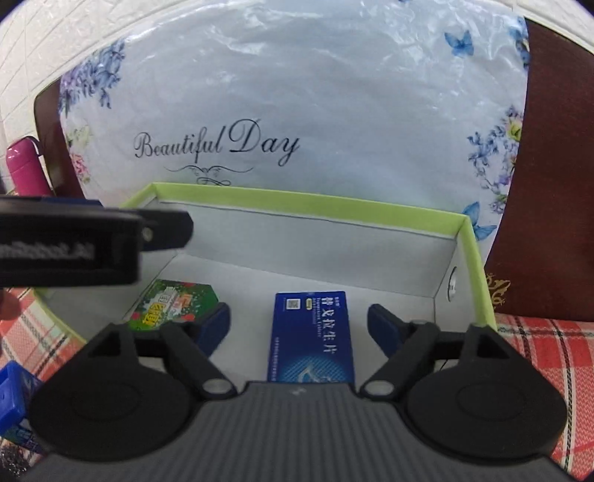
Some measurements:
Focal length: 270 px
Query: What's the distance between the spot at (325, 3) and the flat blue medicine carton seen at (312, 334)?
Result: 22.1 cm
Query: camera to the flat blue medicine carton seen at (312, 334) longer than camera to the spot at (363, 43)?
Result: yes
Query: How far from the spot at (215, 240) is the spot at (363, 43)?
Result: 20.7 cm
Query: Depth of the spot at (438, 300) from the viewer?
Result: 19.7 cm
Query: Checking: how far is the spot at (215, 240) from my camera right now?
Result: 25.6 cm
